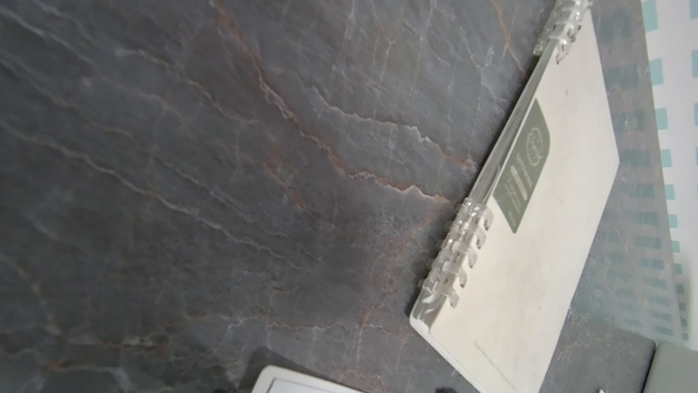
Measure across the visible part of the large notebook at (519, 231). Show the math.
Real size ≈ 22.7 cm
Opposite edges: (465, 378), (594, 31)
Size in pixels = sqrt((594 - 465)^2 + (378 - 31)^2) = 370 px
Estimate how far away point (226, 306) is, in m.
0.094
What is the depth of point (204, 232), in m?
0.088
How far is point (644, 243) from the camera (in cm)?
36.1
